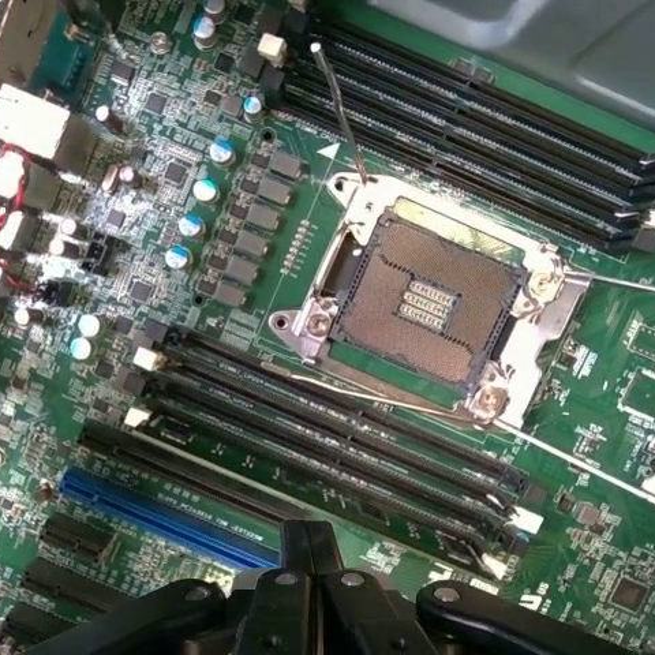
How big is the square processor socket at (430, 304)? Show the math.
Physical size ≈ 5.9 cm
Opposite edges: (357, 274), (500, 334)
Size in pixels = sqrt((500 - 357)^2 + (334 - 274)^2) = 155 px
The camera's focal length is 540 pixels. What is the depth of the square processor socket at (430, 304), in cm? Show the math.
Depth = focal length * physical size / size in pixels = 540 * 5.9 / 155 = 20.6 cm
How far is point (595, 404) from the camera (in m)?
0.206
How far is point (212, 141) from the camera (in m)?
0.202
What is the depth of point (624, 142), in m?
0.196
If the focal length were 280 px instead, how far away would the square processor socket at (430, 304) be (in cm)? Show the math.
Depth = focal length * physical size / size in pixels = 280 * 5.9 / 155 = 10.7 cm
